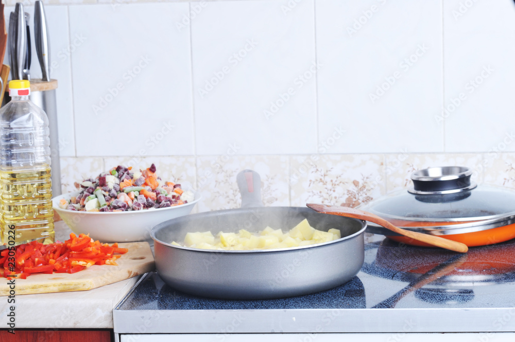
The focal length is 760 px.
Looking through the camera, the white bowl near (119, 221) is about 111 cm away.
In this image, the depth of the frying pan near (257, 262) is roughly 89 cm.
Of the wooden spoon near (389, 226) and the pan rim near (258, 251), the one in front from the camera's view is the pan rim.
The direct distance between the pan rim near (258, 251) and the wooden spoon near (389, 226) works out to 23 cm.
